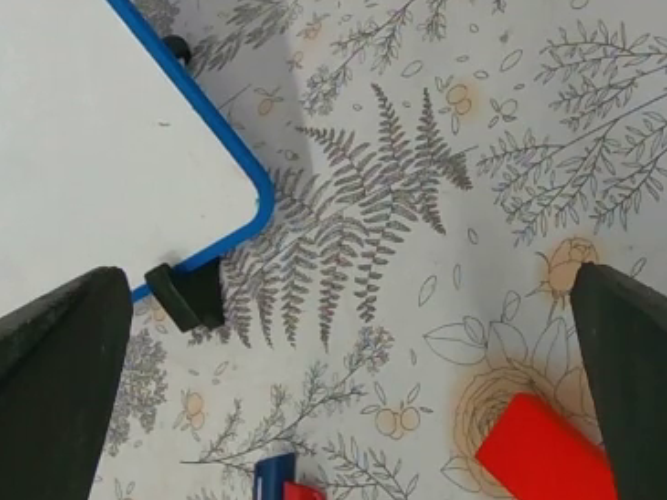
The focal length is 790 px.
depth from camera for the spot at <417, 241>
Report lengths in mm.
298mm
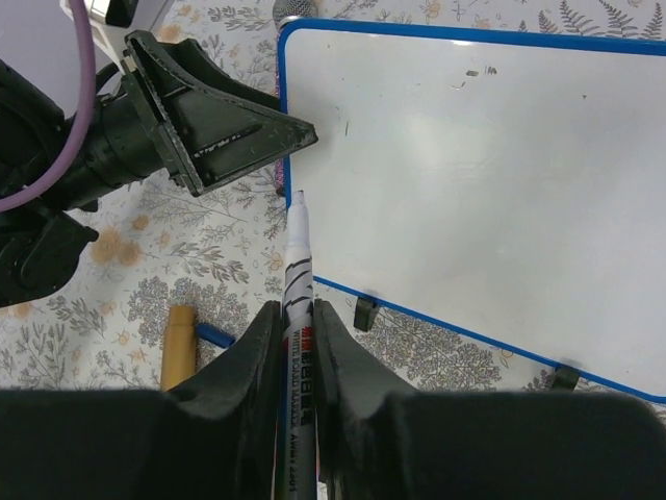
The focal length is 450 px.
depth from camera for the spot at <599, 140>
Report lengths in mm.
244mm
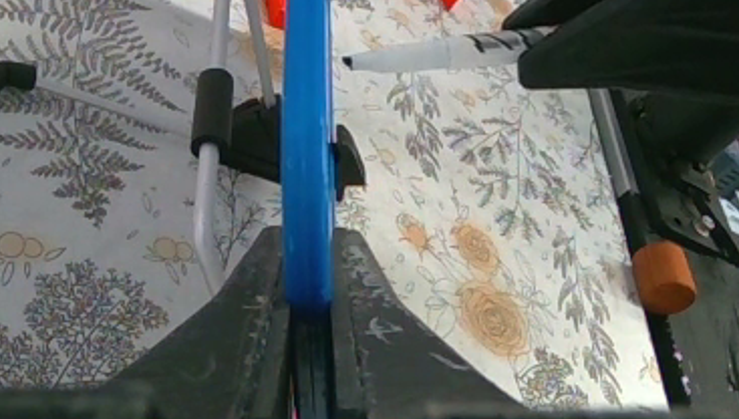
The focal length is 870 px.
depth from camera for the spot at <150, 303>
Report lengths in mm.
320mm
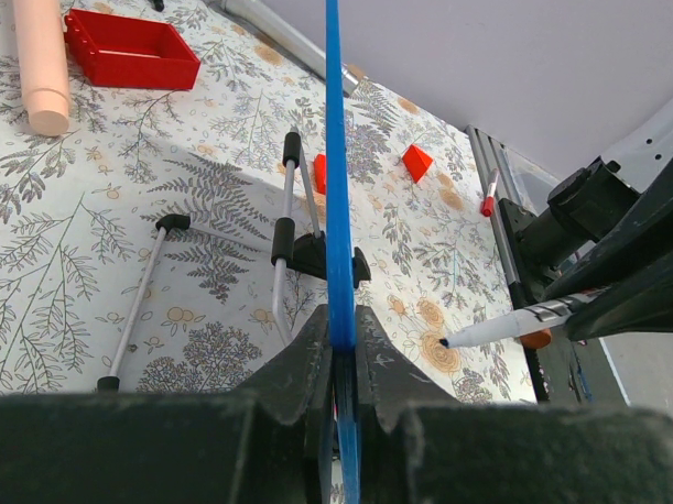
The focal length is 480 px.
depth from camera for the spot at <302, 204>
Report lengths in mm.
451mm
